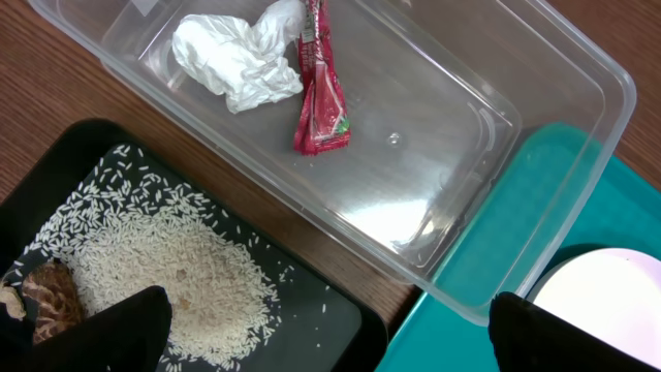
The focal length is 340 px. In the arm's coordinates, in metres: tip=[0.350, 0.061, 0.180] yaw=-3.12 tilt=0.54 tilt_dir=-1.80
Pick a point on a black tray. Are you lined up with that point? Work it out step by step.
Black tray: pixel (325, 326)
Spot straight below the gripper: (296, 242)
Gap right in the image ≈ 0.026 m
Gap up in the image ≈ -0.069 m
Image right, in the arm's axes = (cos(yaw), sin(yaw)) = (cos(-3.12), sin(-3.12)) = (-1.000, -0.022)
Image up, in the arm's axes = (-sin(yaw), cos(yaw)) = (0.022, -1.000)
Move = gap right × image right + gap up × image up = 0.026 × (-1.000, -0.022) + (-0.069) × (0.022, -1.000) = (-0.028, 0.068) m
Goal = tip + move = (0.350, 0.061) + (-0.028, 0.068) = (0.322, 0.129) m
Length of the move = √((-0.028)² + 0.068²) = 0.074 m
Lined up (within 0.02 m)? 0.074 ≥ 0.02, so no
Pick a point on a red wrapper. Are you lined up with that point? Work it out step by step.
Red wrapper: pixel (321, 98)
Spot straight below the gripper: (296, 242)
Gap right in the image ≈ 0.013 m
Gap up in the image ≈ 0.107 m
Image right, in the arm's axes = (cos(yaw), sin(yaw)) = (cos(-3.12), sin(-3.12)) = (-1.000, -0.022)
Image up, in the arm's axes = (-sin(yaw), cos(yaw)) = (0.022, -1.000)
Move = gap right × image right + gap up × image up = 0.013 × (-1.000, -0.022) + 0.107 × (0.022, -1.000) = (-0.011, -0.107) m
Goal = tip + move = (0.350, 0.061) + (-0.011, -0.107) = (0.339, -0.046) m
Length of the move = √((-0.011)² + (-0.107)²) = 0.108 m
Lined up (within 0.02 m)? 0.108 ≥ 0.02, so no
